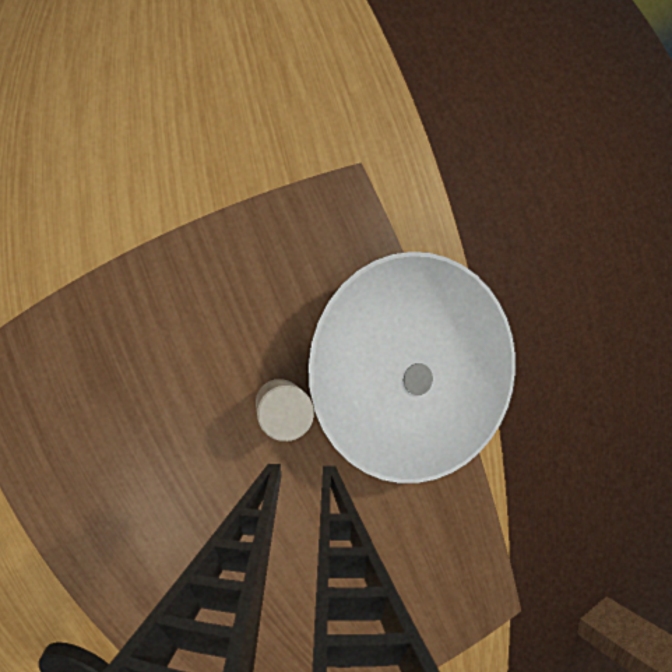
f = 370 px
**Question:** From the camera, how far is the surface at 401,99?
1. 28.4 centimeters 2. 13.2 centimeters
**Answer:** 1

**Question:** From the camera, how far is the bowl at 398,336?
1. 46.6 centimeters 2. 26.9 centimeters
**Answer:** 2

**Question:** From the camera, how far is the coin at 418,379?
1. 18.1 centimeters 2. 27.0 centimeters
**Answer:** 2

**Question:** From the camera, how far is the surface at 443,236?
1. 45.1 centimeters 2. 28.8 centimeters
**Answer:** 2

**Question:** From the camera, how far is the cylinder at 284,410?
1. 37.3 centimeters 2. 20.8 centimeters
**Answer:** 2

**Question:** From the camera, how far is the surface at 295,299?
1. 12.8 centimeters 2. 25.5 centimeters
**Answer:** 2

